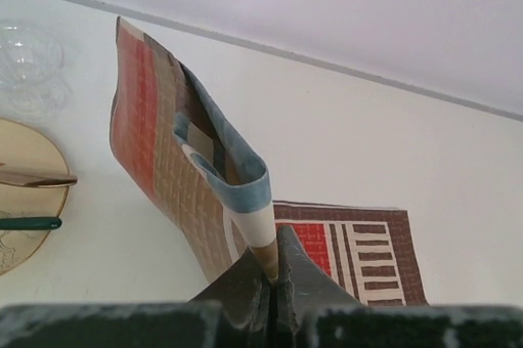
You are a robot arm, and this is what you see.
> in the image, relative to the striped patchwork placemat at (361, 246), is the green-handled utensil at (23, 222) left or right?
left
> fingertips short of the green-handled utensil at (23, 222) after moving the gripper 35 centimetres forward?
no
